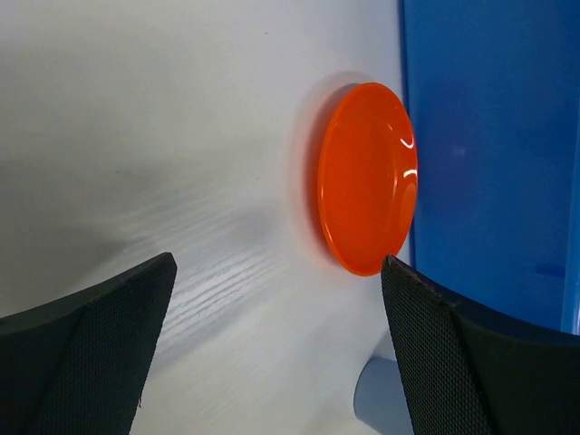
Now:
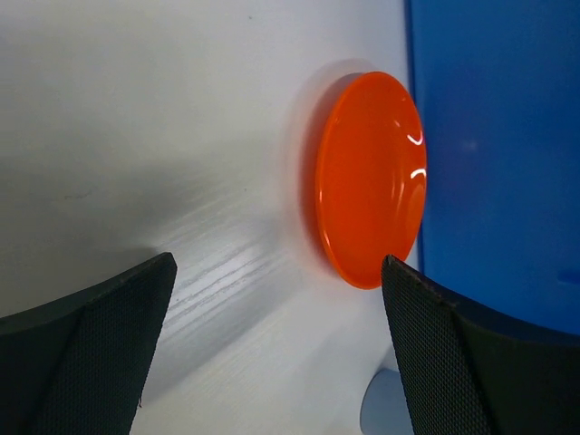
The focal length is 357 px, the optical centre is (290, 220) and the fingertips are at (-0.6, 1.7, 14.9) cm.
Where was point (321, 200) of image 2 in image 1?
[322, 196]
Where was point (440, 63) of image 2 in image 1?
[430, 76]
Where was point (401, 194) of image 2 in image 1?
[394, 192]
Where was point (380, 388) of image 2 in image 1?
[373, 375]
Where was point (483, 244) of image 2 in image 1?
[469, 238]
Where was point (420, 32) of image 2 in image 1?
[413, 48]
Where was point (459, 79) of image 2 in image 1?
[447, 90]
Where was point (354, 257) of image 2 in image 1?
[353, 248]
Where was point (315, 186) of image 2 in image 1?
[317, 183]
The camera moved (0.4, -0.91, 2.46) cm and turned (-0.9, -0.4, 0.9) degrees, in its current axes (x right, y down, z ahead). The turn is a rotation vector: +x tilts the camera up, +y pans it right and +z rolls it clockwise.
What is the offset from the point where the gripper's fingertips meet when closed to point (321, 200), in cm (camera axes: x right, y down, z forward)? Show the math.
Same point in image 1: (322, 196)
Lens distortion: small, but there's too little parallax to triangulate reliably
Depth by eye ~ 20.5 cm
Right of the camera = (x - centre x) * depth / focal length = (321 - 290) * 20.5 / 357 = 1.8 cm
Down from the camera = (y - centre y) * depth / focal length = (200 - 220) * 20.5 / 357 = -1.1 cm
Offset = (right, down, depth) - fingertips = (1.8, -1.1, 20.5) - (-0.6, 1.7, 14.9) = (2.4, -2.8, 5.6) cm
Would closing now pinch that exact spot? no
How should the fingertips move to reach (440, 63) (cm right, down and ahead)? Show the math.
Same point in image 1: (430, 76)
Lens distortion: small
Corrected for the turn = (430, 76) rotated by (0.9, 0.4, -0.9) degrees = (431, 67)
Shift in x = 431 - 440 = -9 px, too small to triangulate
Depth by eye ~ 27.8 cm
Right of the camera ~ 11.9 cm
Down from the camera ~ -12.4 cm
Offset = (right, down, depth) - fingertips = (11.9, -12.4, 27.8) - (-0.6, 1.7, 14.9) = (12.5, -14.1, 12.9) cm
Would closing now pinch that exact spot? no
